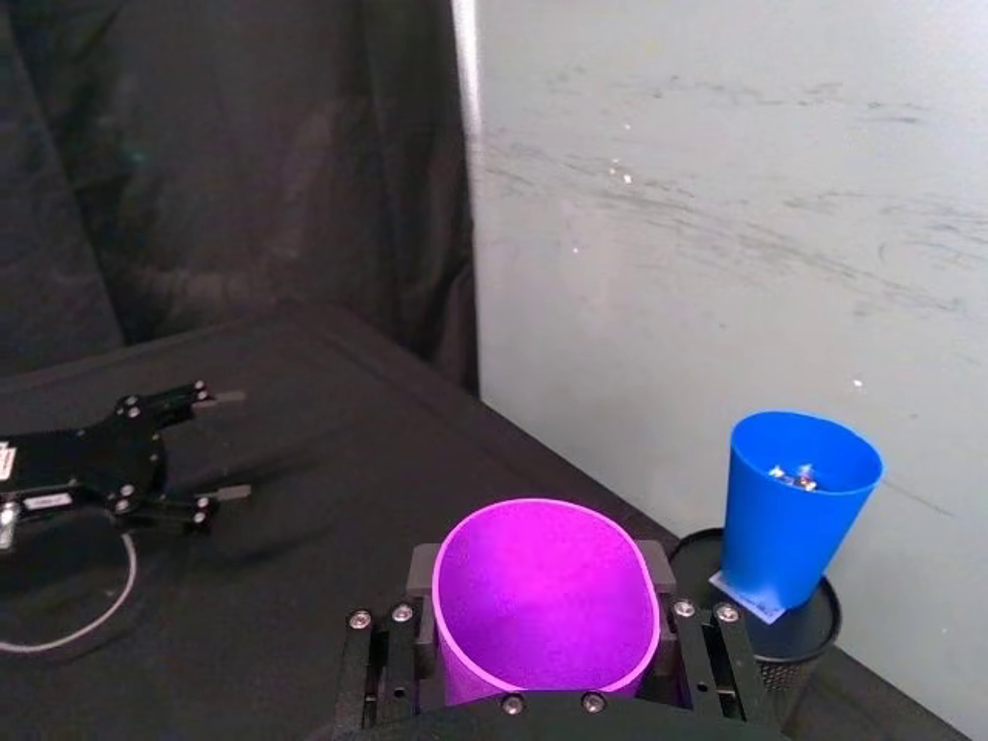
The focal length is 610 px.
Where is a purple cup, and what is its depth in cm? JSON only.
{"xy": [544, 595], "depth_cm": 16.7}
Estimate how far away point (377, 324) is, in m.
0.96
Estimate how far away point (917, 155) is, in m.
0.48
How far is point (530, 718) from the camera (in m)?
0.11
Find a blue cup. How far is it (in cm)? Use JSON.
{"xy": [783, 528], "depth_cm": 25.5}
